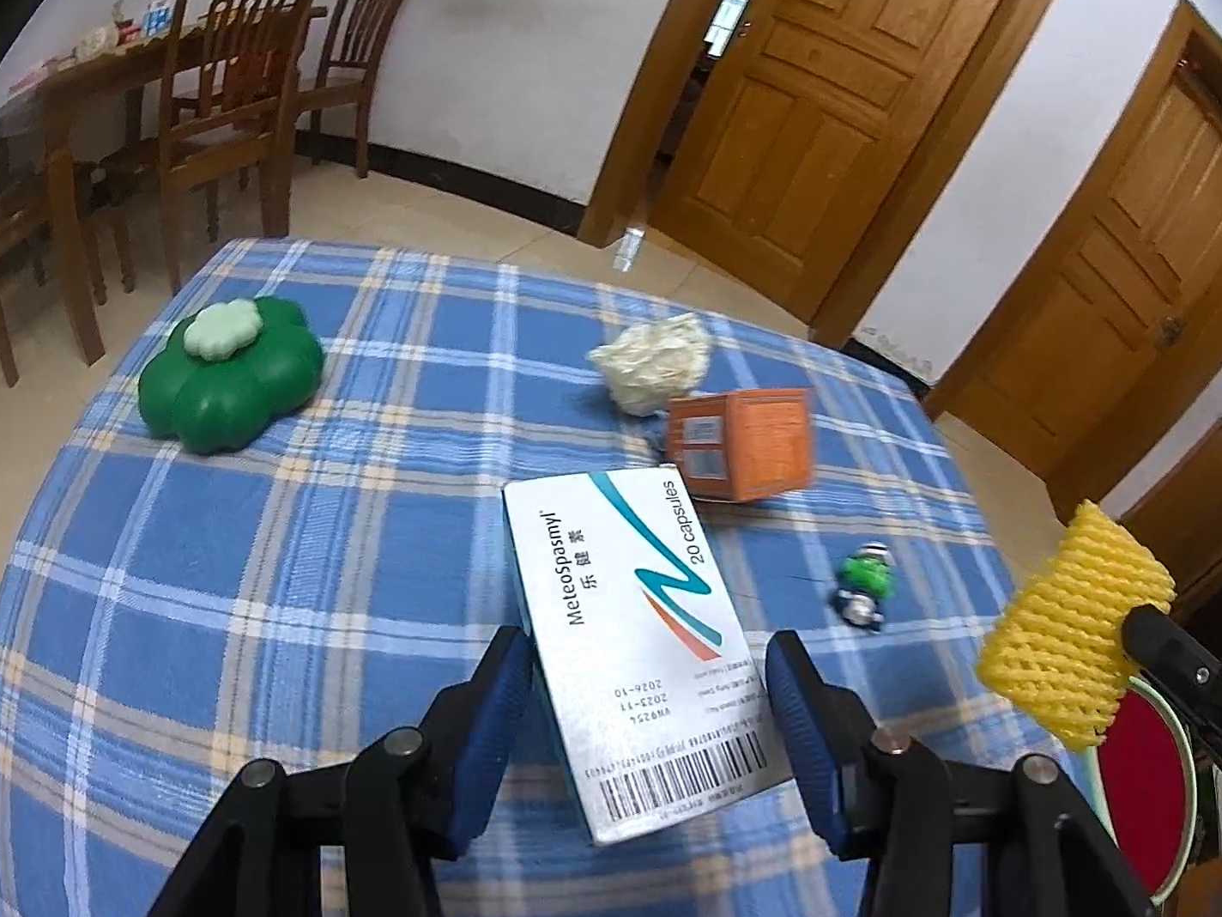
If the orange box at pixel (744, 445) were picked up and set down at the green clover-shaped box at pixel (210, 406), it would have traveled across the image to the left.
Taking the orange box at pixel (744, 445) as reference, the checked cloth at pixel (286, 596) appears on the left side in the photo.
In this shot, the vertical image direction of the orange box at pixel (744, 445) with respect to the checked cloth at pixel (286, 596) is up.
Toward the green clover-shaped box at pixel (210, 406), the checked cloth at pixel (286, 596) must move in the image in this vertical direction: up.
